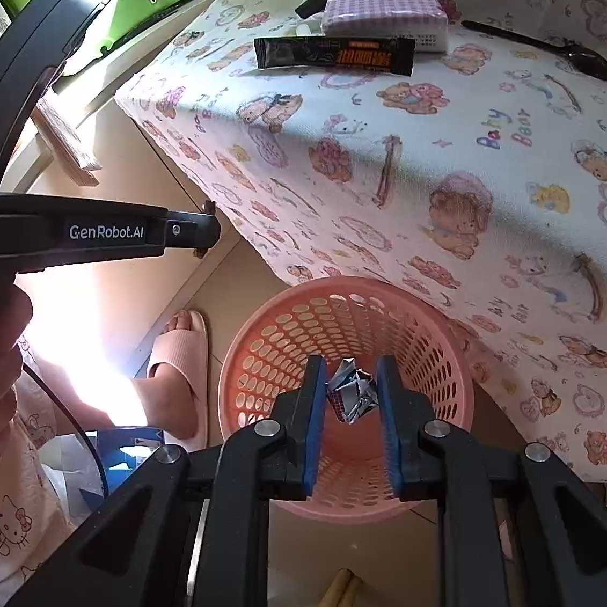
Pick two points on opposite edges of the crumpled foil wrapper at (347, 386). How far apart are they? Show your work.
True size ≈ 2.0 cm
Edges: (336, 370), (365, 413)
Size in pixels = √((365 − 336)² + (413 − 370)²) = 52 px
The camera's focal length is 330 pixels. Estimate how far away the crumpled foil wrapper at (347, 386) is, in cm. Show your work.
Distance = focal length × true size / size in pixels = 330 × 2.0 / 52 = 12.7 cm
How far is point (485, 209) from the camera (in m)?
0.11
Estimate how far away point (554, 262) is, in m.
0.10
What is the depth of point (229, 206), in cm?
32.3
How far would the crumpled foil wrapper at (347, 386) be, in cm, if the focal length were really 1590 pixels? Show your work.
Distance = focal length × true size / size in pixels = 1590 × 2.0 / 52 = 61.2 cm
